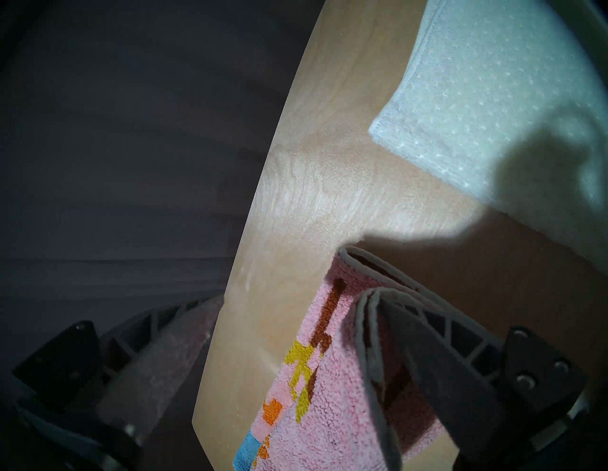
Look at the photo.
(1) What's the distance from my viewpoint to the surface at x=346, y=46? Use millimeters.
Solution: About 186 millimeters.
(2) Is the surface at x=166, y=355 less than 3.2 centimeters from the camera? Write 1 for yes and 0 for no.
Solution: 0
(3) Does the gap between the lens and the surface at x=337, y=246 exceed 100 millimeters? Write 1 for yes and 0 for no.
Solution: 1
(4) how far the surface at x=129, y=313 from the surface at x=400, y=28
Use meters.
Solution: Straight line: 1.109 meters.
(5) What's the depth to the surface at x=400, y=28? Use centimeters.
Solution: 14.8 centimeters, roughly.
